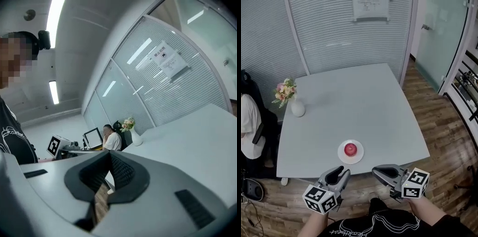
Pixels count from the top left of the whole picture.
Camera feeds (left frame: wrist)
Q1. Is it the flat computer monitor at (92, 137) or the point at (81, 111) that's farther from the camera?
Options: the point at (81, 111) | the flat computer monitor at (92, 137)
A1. the point at (81, 111)

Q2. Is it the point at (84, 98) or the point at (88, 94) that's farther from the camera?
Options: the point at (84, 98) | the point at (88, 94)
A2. the point at (84, 98)

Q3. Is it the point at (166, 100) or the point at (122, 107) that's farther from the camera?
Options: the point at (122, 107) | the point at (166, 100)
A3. the point at (122, 107)

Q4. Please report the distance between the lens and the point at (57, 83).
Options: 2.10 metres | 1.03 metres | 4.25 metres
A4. 2.10 metres

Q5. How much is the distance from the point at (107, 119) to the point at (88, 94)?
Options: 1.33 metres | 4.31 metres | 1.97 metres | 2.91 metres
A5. 1.33 metres

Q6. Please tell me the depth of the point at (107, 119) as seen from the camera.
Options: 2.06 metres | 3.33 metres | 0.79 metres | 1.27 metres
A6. 2.06 metres

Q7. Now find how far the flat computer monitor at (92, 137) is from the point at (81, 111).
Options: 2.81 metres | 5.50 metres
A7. 2.81 metres

